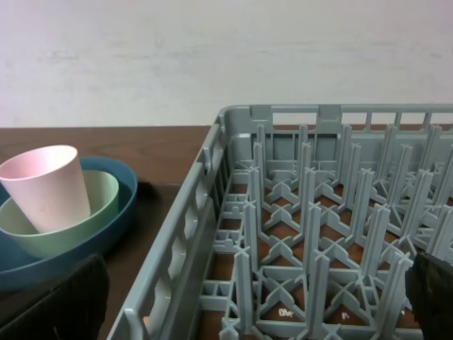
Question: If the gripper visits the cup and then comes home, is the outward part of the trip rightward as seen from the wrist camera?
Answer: no

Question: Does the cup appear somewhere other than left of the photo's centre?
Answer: no

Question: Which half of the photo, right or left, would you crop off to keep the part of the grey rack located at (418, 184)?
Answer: left

